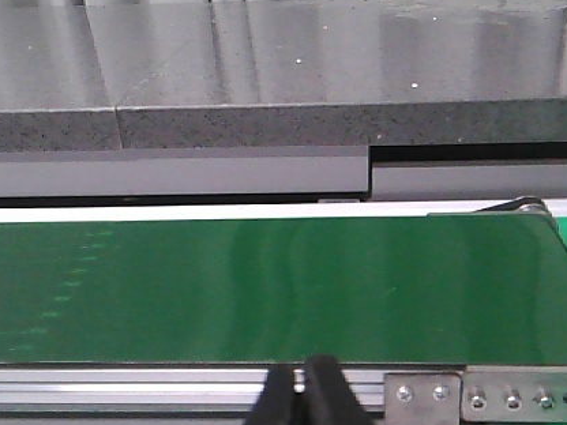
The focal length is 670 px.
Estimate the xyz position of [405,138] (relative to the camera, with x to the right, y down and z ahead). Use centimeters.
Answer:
(9.8, -6.0, 53.4)

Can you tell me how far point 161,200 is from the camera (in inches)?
23.45

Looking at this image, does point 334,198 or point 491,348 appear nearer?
point 491,348

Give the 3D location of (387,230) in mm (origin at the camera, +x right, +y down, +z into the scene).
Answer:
(61, 11, 389)

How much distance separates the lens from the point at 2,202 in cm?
60.7

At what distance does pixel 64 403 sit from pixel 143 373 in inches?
1.66

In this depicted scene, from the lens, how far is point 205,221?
0.415m

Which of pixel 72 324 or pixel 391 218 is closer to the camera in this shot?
pixel 72 324

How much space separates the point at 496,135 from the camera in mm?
524

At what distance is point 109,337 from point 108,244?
0.096 m

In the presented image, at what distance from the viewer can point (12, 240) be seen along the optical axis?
0.411 m

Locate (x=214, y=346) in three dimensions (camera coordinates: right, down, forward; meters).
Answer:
(-0.031, 0.060, 0.299)

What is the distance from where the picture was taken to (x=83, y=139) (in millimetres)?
562

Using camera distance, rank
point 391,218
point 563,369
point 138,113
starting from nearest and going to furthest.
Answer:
1. point 563,369
2. point 391,218
3. point 138,113

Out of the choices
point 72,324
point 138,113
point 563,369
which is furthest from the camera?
point 138,113

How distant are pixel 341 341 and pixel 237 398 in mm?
52

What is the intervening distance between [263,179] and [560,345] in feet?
1.098

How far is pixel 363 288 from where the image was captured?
0.335 meters

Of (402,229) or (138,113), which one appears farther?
(138,113)

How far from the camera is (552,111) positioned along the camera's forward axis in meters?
0.511

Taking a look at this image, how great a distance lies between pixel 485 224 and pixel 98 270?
0.222m

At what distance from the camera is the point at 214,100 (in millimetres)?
552

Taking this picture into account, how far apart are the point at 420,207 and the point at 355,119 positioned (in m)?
0.094
